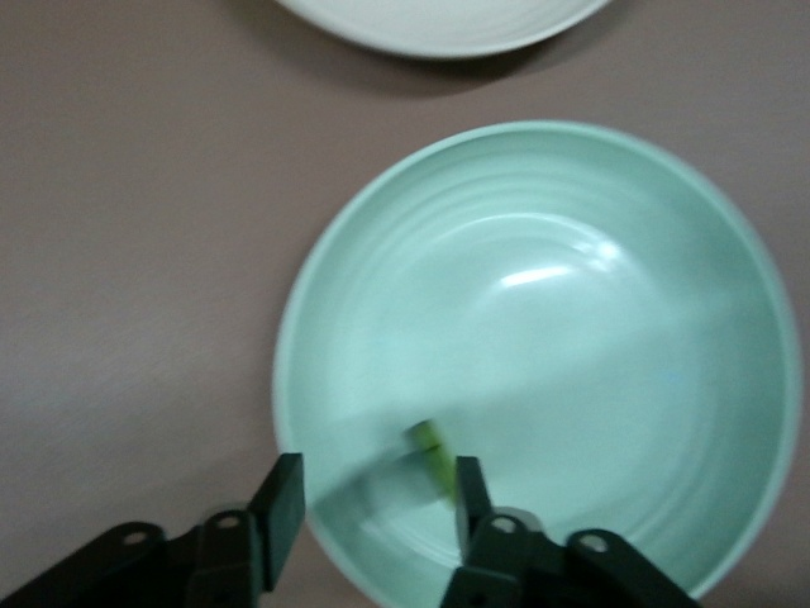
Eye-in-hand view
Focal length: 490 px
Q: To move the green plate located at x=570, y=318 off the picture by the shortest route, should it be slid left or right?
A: Right.
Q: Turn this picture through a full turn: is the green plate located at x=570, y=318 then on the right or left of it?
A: Right.
